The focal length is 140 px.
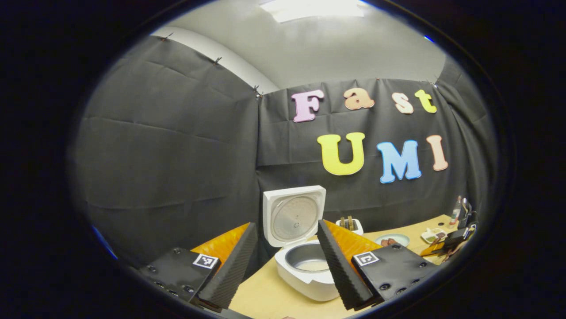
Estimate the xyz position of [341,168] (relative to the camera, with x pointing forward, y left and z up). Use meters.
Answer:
(0.907, -0.395, -0.056)

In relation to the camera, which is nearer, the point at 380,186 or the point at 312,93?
the point at 380,186

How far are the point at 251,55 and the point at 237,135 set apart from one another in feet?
6.837

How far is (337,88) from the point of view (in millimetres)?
1028

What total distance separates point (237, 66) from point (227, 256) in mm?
2615

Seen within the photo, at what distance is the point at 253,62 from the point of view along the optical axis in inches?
79.52

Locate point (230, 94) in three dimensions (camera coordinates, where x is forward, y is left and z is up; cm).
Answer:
(100.6, 44.3, 63.5)

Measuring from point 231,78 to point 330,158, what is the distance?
115.2 centimetres

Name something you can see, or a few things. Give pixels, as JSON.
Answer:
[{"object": "rice cooker", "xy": [305, 270]}, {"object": "table", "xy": [265, 292]}]

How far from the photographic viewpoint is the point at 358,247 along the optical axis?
7.6 cm

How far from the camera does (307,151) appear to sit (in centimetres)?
104.0

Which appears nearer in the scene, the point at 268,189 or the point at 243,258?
the point at 243,258

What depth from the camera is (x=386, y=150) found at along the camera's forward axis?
791 mm

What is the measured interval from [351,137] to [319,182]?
430mm

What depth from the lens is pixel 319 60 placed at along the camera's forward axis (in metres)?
1.855

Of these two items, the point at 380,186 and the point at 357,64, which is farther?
the point at 357,64

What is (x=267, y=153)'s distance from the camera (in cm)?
118.2

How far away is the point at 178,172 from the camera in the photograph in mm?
573
